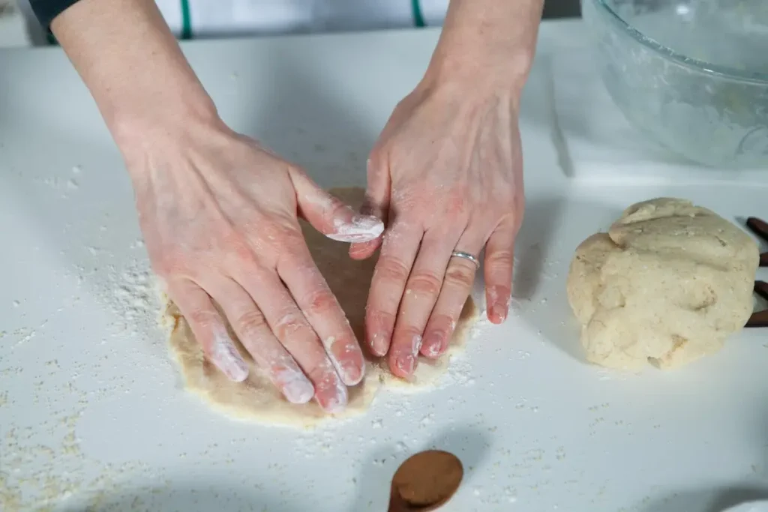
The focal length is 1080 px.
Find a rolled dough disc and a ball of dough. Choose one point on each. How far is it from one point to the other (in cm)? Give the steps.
Rolled dough disc: at (258, 383), depth: about 62.0 cm
Ball of dough: at (662, 285), depth: about 61.2 cm
Offset in the image plane: about 23.6 cm
Depth offset = 62.0 - 61.2 = 0.8 cm
Distance = sqrt(offset in the image plane^2 + depth offset^2) = sqrt(23.6^2 + 0.8^2) = 23.6 cm
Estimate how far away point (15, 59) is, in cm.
82.4
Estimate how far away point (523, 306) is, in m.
0.67
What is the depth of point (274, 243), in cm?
62.4
